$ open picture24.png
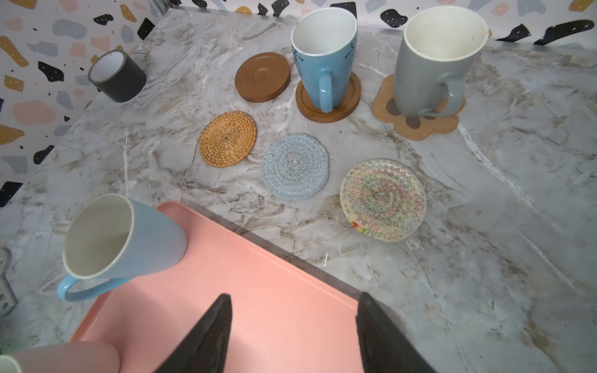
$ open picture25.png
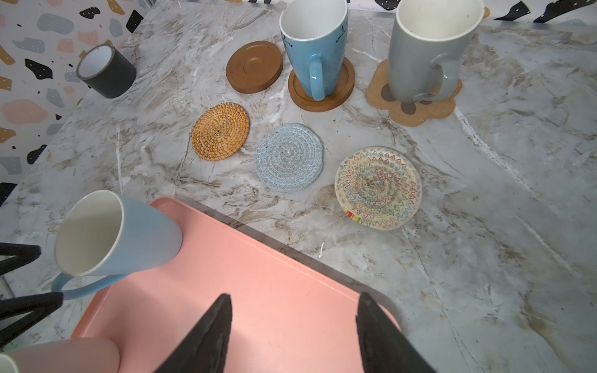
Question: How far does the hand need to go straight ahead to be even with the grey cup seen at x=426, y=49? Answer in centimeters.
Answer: 18.5 centimeters

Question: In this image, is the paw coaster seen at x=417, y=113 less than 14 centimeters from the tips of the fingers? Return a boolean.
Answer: False

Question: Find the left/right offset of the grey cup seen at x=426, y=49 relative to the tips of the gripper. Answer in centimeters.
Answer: Right by 13.7 centimeters

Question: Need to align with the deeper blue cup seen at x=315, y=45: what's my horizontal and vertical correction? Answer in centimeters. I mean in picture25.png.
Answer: Right by 2.7 centimeters / up by 11.3 centimeters

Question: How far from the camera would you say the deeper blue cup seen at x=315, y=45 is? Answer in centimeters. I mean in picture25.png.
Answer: 23.8 centimeters

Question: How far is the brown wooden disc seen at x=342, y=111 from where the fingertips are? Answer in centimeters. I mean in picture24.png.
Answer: 29.6 centimeters

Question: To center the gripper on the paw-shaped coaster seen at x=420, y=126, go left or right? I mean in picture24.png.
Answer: Right

